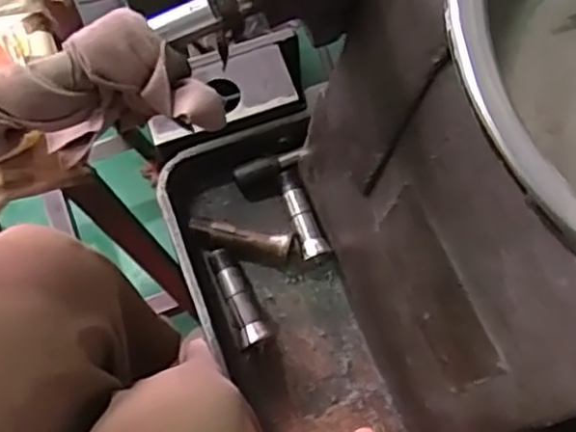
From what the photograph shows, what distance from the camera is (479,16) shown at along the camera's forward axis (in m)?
0.17

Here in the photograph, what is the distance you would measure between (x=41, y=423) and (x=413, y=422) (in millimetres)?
228

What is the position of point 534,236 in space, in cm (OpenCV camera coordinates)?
(9.1, 0.8, 25.3)

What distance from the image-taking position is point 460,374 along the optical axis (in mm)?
339

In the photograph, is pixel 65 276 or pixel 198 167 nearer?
pixel 65 276

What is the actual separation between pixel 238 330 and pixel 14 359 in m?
0.18

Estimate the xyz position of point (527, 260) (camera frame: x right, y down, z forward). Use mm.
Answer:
(91, 17, 260)

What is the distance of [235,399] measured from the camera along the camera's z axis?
35.6 cm

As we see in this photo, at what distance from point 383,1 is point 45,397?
0.24 m

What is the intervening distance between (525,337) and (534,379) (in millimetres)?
19

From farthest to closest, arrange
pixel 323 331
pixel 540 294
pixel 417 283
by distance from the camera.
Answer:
pixel 323 331 → pixel 417 283 → pixel 540 294

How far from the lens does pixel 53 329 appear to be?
1.124 ft

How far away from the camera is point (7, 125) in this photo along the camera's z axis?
11.48 inches

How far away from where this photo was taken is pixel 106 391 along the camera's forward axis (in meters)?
0.37

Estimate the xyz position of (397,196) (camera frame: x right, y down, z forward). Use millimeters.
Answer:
(56, -10, 349)

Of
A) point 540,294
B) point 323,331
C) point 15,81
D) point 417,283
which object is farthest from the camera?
point 323,331

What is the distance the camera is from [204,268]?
496 mm

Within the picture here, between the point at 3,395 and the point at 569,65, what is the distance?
281mm

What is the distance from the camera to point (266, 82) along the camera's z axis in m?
0.51

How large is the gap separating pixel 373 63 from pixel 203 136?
0.20 m

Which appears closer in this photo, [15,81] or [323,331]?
[15,81]

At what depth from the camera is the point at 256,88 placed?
52.1 cm

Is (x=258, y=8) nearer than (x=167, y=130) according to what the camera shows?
Yes
